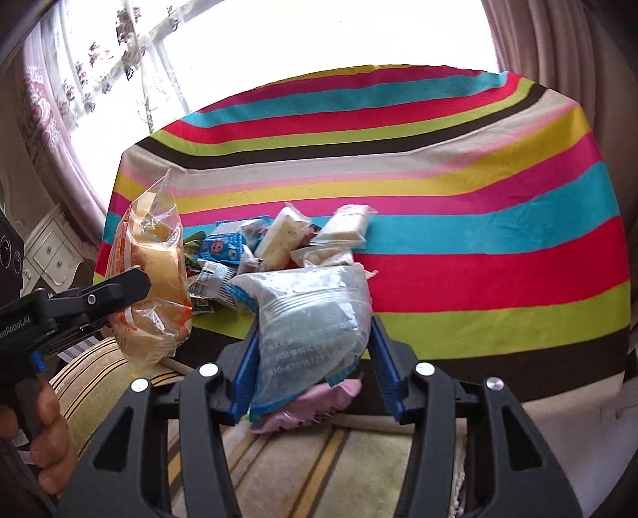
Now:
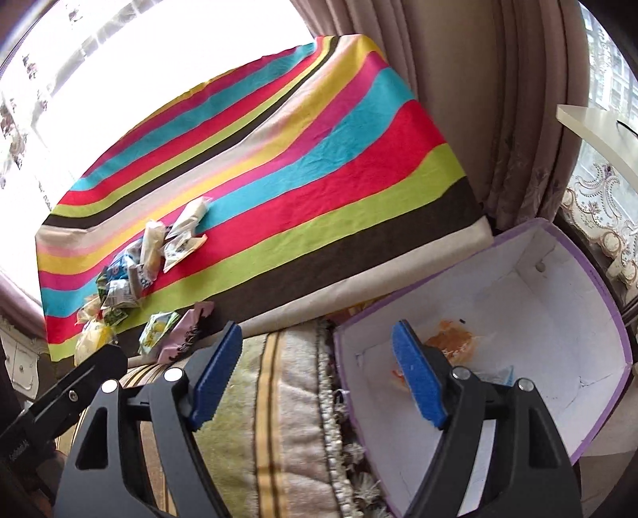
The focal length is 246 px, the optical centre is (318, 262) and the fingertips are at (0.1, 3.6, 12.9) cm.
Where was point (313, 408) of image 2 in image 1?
out of view
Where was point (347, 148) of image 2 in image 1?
[545, 232]
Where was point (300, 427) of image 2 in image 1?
out of view
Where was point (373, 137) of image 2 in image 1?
[572, 234]
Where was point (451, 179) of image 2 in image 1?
[619, 323]
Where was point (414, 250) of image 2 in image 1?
[575, 389]
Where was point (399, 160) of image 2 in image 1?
[589, 275]
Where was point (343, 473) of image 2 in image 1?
out of view
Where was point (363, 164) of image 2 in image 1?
[556, 260]
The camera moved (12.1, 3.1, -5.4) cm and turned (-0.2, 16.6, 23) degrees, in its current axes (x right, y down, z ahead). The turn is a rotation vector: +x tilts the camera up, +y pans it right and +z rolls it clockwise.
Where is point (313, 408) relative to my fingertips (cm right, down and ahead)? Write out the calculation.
Match in image 1: out of view, so can't triangulate
Depth ≈ 14.9 cm
Right of the camera ≈ -0.4 cm
Down from the camera ≈ 10.1 cm
From the fingertips = (right, down, depth) − fingertips = (-0.4, 10.1, 14.9) − (0.1, 3.6, 12.9) = (-0.5, 6.5, 2.0) cm
Would closing now pinch that exact spot? no
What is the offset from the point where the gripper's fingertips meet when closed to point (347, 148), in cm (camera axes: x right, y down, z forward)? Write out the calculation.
Match in image 1: (545, 232)
Lens distortion: too large to triangulate
Depth ≈ 30.2 cm
Right of the camera ≈ 3.9 cm
Down from the camera ≈ -15.2 cm
From the fingertips = (right, down, depth) − fingertips = (3.9, -15.2, 30.2) − (0.1, 3.6, 12.9) = (3.8, -18.8, 17.3) cm
Would closing now pinch that exact spot? no
